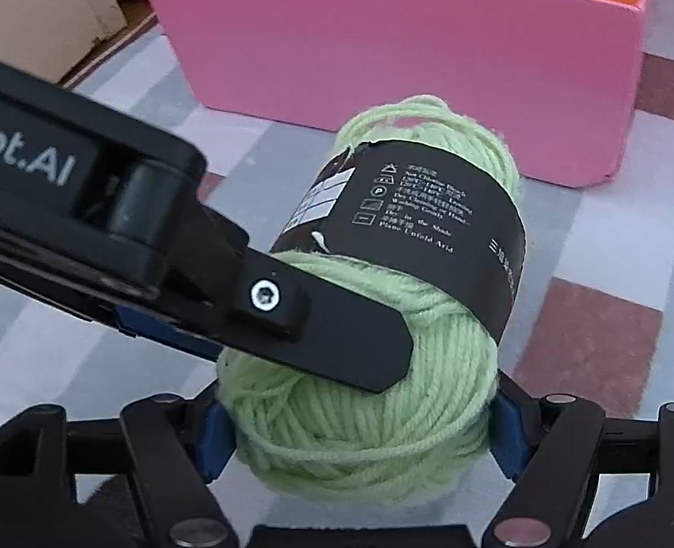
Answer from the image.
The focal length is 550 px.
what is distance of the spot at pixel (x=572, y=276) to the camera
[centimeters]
I'd say 23.7 cm.
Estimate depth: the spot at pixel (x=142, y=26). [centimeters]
I'd estimate 49.3 cm.
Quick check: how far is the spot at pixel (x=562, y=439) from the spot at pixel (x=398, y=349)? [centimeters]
Around 3.5 cm, point to point.
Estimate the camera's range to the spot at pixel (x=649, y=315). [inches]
Approximately 8.5 in.
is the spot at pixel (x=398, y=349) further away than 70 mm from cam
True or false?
true
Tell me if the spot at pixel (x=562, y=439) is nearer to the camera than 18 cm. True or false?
true
